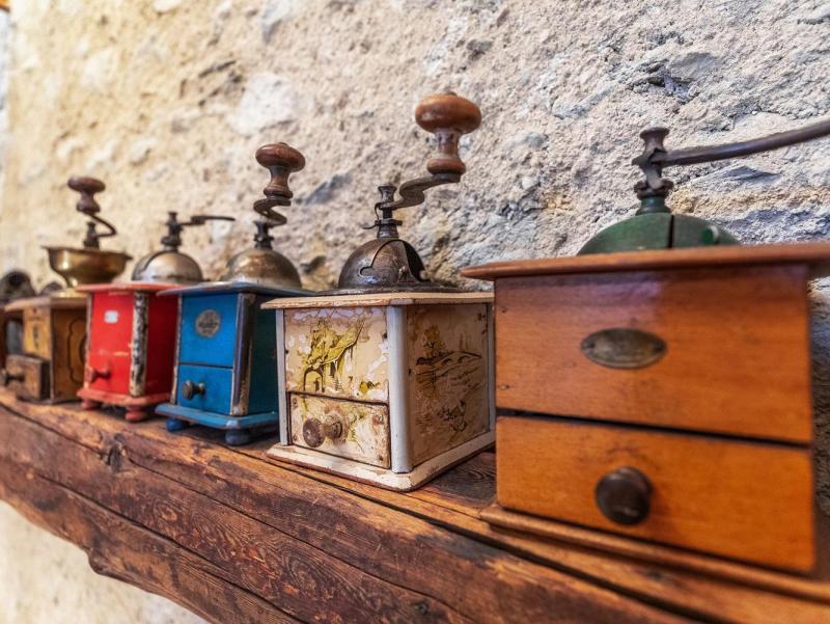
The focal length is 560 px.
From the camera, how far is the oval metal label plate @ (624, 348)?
22.4 cm
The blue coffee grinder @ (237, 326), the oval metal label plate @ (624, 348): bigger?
the blue coffee grinder
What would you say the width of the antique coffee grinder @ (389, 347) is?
13.2 cm
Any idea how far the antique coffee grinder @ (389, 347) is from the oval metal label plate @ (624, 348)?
12.0 cm
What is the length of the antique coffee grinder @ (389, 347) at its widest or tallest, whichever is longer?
22.2 cm
